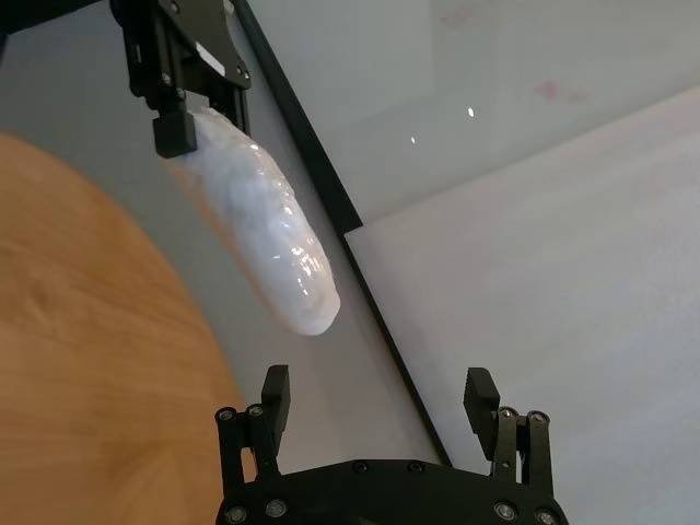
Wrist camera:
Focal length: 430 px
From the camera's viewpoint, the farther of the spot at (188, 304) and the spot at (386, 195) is the spot at (386, 195).
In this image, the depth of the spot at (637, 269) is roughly 64.5 cm.
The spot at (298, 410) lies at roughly 67.1 cm from the camera.
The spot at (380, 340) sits 70.5 cm from the camera.
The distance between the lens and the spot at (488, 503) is 10.5 cm.
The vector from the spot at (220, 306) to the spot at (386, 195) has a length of 39.3 cm.
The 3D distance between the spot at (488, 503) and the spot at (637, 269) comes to 67.4 cm.
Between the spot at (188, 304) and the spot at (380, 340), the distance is 30.1 cm.
